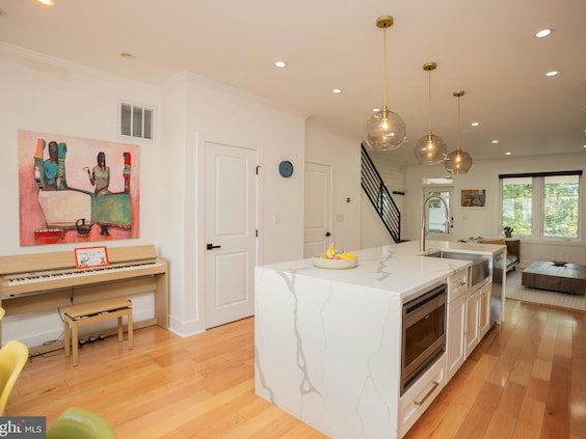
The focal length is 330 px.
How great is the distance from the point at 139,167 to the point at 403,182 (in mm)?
8008

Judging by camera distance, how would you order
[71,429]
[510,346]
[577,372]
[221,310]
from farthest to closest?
[221,310]
[510,346]
[577,372]
[71,429]

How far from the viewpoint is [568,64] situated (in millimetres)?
2998

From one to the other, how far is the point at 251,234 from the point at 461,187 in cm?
716

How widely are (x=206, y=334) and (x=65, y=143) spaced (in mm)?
2375

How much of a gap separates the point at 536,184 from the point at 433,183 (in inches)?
97.8

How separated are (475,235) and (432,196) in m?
6.35

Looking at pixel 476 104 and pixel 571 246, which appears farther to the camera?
pixel 571 246

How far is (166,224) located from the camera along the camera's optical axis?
12.5 ft

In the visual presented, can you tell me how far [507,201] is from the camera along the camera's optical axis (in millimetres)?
8326

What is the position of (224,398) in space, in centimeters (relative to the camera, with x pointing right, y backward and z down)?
(-48, -238, 128)

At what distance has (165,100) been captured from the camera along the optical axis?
3.85 m

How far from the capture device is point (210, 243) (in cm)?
375

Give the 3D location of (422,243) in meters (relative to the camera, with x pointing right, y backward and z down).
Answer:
(1.36, -3.39, 0.25)

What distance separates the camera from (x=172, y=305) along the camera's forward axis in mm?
3750

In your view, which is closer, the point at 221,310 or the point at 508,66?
the point at 508,66

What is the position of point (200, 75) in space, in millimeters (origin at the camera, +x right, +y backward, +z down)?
(-968, -3482, -1511)

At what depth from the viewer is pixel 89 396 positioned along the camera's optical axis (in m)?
2.42

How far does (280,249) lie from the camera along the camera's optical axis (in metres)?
4.47

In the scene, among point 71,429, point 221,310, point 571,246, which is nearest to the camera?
point 71,429

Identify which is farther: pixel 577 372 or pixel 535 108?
pixel 535 108

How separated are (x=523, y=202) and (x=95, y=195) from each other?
29.9 feet

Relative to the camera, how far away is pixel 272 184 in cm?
433
